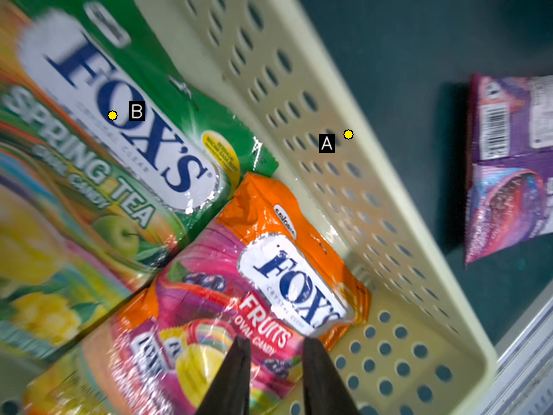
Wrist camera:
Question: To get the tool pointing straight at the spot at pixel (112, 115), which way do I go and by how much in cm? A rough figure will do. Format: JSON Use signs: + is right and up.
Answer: {"right_cm": -8, "up_cm": 7}

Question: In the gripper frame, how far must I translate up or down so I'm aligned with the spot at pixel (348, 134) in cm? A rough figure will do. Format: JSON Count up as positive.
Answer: {"up_cm": 7}

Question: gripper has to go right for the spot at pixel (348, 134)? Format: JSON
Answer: {"result": true}

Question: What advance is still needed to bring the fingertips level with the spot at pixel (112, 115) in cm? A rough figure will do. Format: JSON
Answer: {"result_cm": 6}

